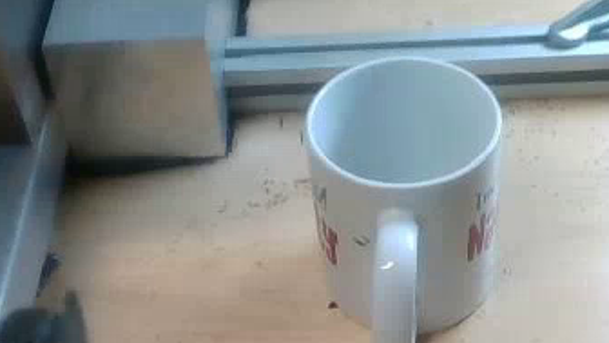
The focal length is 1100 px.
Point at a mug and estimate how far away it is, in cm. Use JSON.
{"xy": [403, 131], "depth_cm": 49.4}
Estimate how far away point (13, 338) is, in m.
0.092
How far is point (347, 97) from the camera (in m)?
0.473
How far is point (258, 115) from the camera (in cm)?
59.2
